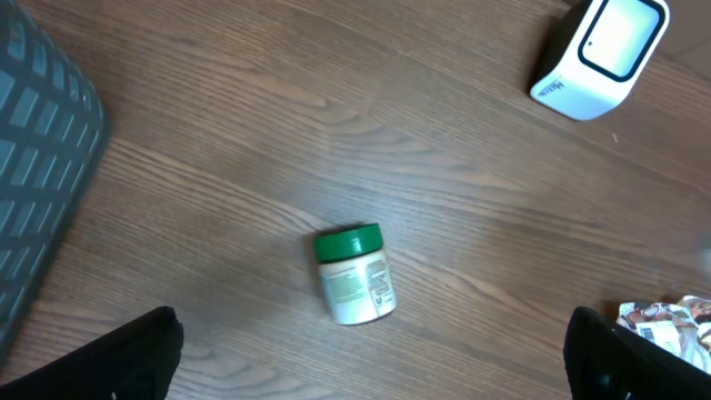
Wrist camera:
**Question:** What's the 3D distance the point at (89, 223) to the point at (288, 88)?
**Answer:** 0.24 meters

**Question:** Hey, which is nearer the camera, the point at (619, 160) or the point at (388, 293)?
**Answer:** the point at (388, 293)

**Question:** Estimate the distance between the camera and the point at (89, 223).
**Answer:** 0.34 meters

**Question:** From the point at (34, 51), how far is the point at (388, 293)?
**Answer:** 0.31 meters

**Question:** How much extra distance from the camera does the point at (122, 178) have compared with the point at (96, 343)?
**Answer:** 0.28 meters

